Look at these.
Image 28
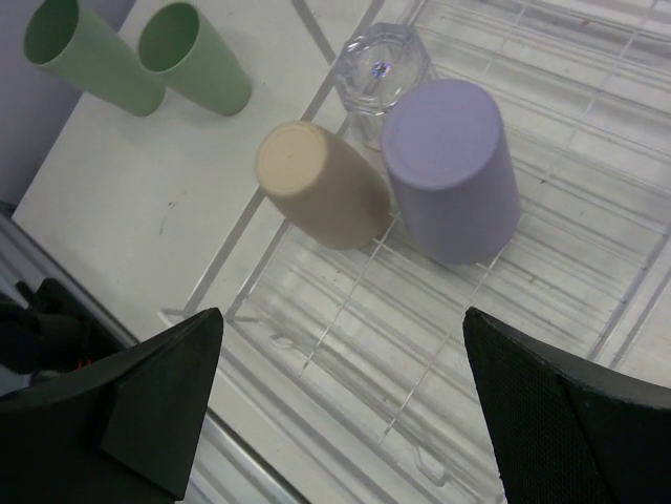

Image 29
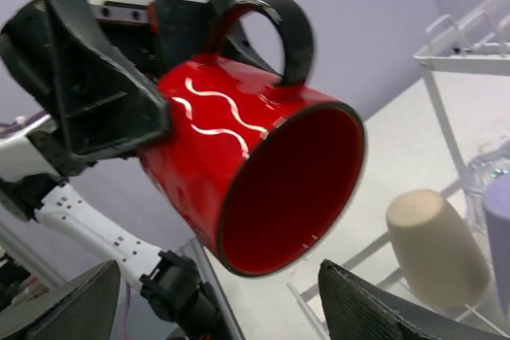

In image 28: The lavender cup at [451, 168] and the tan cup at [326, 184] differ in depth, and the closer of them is the lavender cup.
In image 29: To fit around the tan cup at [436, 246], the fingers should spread seven centimetres.
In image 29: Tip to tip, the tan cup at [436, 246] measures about thirteen centimetres.
